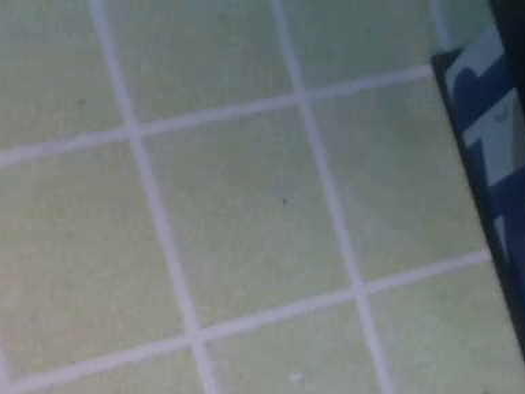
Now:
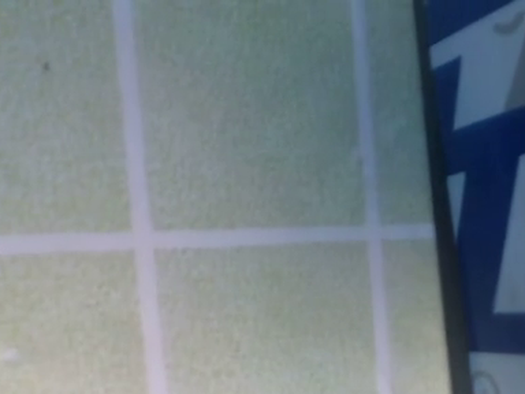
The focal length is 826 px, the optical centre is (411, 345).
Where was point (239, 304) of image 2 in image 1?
[424, 317]
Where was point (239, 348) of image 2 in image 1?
[430, 345]
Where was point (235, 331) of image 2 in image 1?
[425, 335]
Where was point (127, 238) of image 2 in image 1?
[349, 292]
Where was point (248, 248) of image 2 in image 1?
[421, 280]
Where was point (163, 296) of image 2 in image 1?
[376, 322]
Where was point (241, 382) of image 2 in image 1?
[435, 367]
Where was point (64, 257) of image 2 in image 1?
[316, 312]
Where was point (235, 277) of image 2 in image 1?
[417, 300]
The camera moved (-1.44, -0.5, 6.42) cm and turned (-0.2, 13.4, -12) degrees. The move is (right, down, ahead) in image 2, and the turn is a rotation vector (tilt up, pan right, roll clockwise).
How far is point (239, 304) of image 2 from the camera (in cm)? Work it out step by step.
In image 1: (424, 317)
Lens distortion: small
Corrected for the turn = (424, 317) rotated by (0.2, -13.4, 12) degrees = (235, 296)
Parallax in y = 296 − 304 = -8 px, too small to triangulate
Depth by eye ≈ 13.3 cm
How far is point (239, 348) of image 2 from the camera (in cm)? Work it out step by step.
In image 1: (430, 345)
Lens distortion: small
Corrected for the turn = (430, 345) rotated by (0.2, -13.4, 12) degrees = (236, 326)
Parallax in y = 326 − 348 = -22 px
Pixels from centre = 326 − 345 = -19 px
Depth = (focal length × move down − pixels from centre × move ahead) ÷ parallax = (826 × (-0.5) − (-19) × 6.42) ÷ (-22) = (-413 − (-121.98)) ÷ (-22) = -291.02 ÷ (-22) = 13.2 cm
